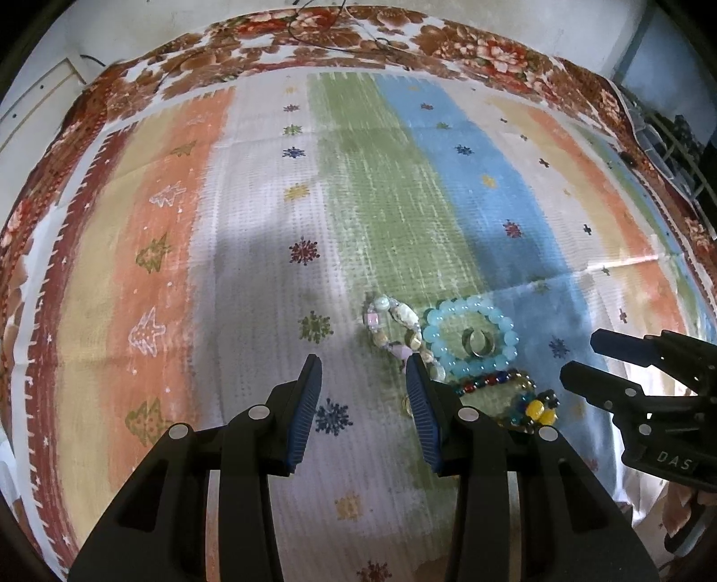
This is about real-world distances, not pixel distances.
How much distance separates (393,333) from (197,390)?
135 mm

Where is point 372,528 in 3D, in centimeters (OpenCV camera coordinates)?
(0.5, 14.2, 12.3)

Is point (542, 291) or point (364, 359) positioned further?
point (542, 291)

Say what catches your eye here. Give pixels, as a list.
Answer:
- pale bracelet (395, 326)

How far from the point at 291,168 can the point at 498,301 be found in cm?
21.5

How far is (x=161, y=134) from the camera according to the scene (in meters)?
0.25

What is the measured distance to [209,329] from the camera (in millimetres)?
165

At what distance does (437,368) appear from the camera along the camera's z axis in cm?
16.9

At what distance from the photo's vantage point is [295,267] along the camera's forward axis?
0.628 feet

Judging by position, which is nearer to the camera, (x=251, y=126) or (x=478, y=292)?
(x=478, y=292)

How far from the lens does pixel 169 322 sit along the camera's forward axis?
162mm

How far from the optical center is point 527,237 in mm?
229

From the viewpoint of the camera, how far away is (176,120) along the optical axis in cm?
26.8

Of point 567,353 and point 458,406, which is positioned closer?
point 458,406

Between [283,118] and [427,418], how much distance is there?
339 mm

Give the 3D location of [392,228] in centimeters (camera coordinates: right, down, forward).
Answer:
(2.3, -5.3, 21.4)

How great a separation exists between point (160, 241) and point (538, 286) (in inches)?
13.10

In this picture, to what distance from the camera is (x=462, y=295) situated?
0.644ft
